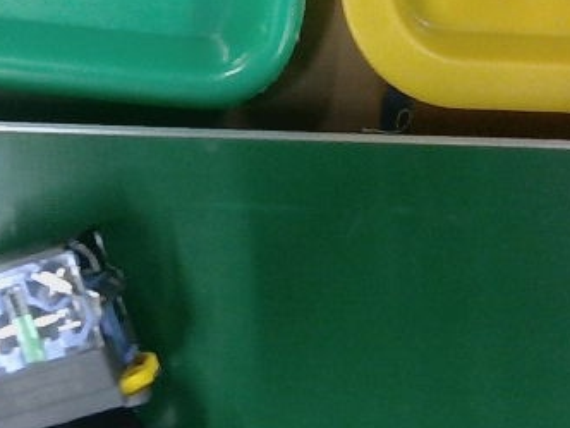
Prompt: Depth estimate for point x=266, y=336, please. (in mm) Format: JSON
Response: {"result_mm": 204}

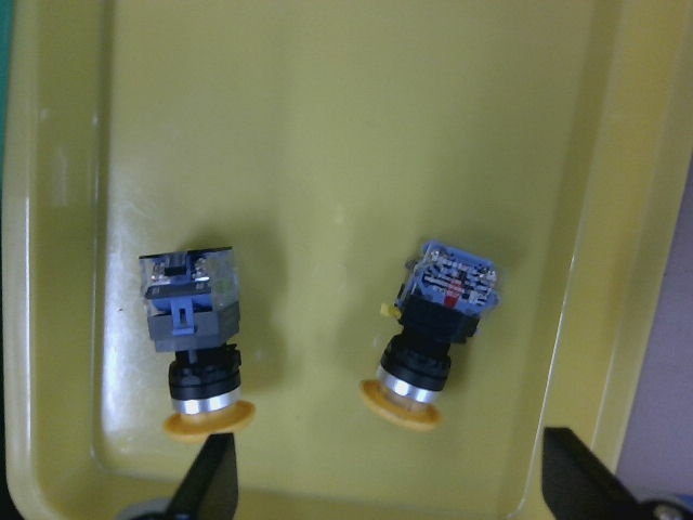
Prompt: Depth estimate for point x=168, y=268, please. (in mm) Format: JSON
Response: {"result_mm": 196}

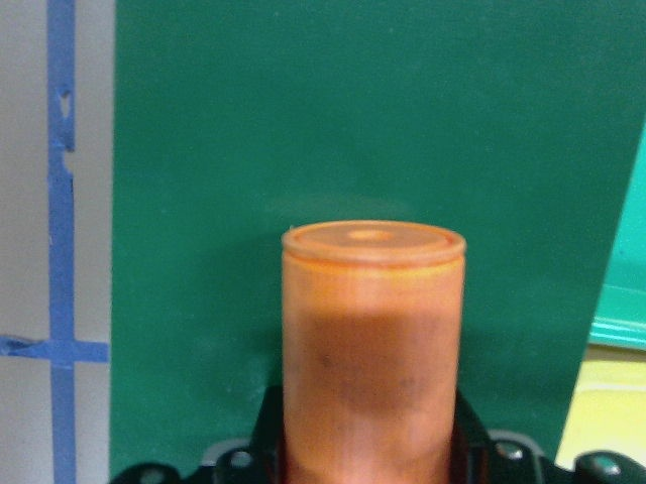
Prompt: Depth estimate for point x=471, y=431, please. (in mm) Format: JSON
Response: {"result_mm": 123}

